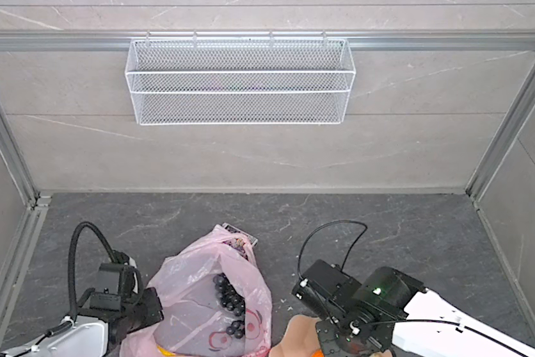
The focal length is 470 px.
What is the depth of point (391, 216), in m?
1.189
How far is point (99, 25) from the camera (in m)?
0.924
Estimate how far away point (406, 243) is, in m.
1.131
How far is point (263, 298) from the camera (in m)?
0.905
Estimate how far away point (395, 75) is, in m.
1.016
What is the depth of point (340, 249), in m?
1.114
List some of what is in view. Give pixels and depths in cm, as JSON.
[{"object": "white wire mesh basket", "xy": [162, 91], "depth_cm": 95.5}]
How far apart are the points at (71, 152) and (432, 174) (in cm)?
93.8
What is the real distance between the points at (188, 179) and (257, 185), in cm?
18.8
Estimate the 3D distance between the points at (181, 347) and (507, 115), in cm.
91.1
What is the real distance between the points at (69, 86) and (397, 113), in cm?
74.9
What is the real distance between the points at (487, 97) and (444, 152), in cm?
16.7
